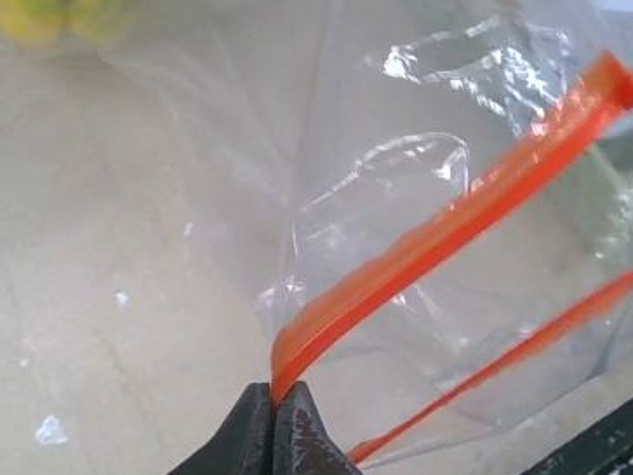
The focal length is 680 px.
Compute the depth of point [174, 14] in camera coordinates. No need to be exact. Reply in plain English. In this image, the depth of point [174, 14] is roughly 39 cm.
Compute the depth of point [472, 474] in camera coordinates. No need to be exact. Reply in plain English. In this image, the depth of point [472, 474] is roughly 43 cm.
Compute the depth of point [146, 115] in camera coordinates. No need to be exact. Reply in plain English. In this image, the depth of point [146, 115] is roughly 39 cm.
